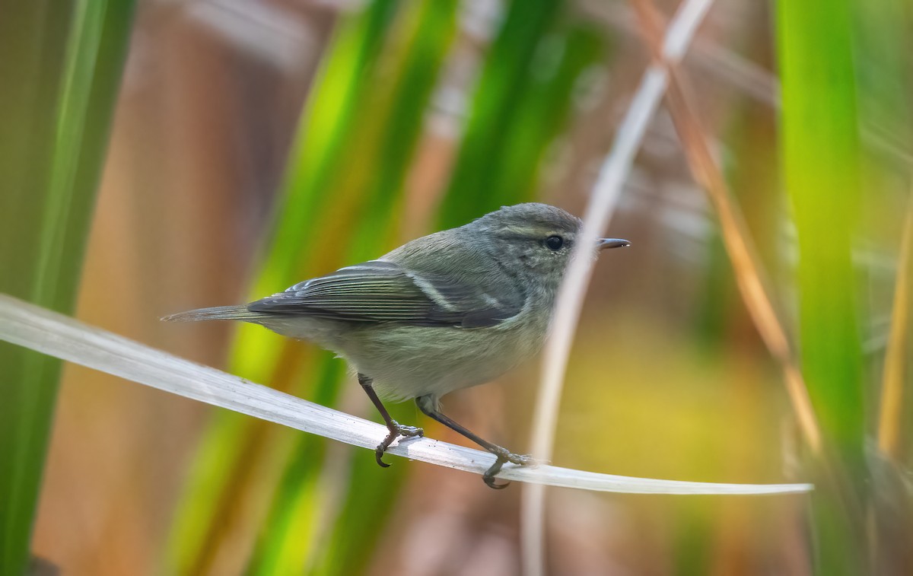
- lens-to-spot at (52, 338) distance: 190 millimetres
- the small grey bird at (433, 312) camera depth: 255 millimetres
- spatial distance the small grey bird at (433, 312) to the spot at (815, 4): 99 millimetres
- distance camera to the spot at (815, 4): 211 millimetres
